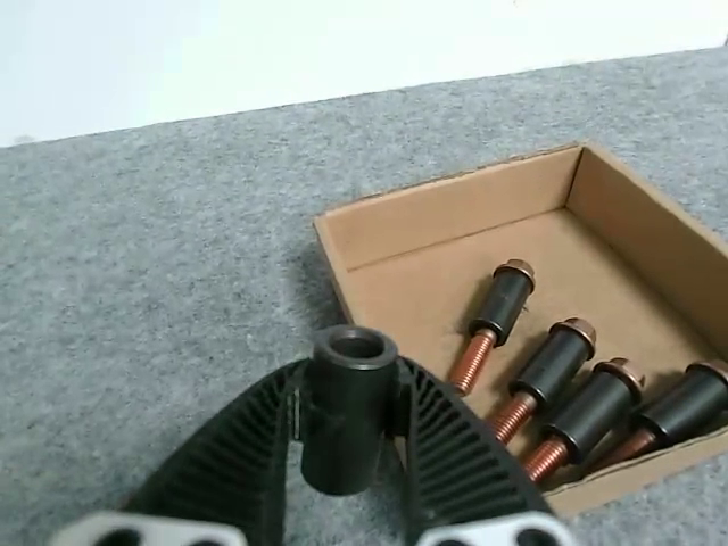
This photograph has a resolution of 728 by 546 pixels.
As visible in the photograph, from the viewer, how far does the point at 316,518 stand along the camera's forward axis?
18.3cm

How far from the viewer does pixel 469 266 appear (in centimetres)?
26.8

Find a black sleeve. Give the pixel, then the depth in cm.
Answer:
[344,432], 11.6 cm

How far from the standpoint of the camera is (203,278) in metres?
0.278

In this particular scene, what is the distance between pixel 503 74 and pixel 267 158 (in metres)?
0.214

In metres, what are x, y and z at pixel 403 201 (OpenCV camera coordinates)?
(0.013, -0.036, 0.256)

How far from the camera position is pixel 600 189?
0.266m

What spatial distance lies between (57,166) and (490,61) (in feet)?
1.135

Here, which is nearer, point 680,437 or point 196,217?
point 680,437

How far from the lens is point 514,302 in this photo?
0.754 feet

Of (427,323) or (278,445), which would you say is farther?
(427,323)

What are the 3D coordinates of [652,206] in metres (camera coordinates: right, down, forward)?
(0.127, -0.031, 0.237)

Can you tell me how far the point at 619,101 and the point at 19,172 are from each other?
1.463 ft

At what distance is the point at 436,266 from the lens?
26.9 cm

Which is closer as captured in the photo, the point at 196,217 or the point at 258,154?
the point at 196,217

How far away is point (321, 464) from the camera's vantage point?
12.1 centimetres

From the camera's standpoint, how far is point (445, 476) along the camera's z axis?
0.086 metres

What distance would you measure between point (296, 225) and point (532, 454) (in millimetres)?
185

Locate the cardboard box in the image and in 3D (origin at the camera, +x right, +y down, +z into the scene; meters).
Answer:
(456, 209), at (0.042, -0.034, 0.271)
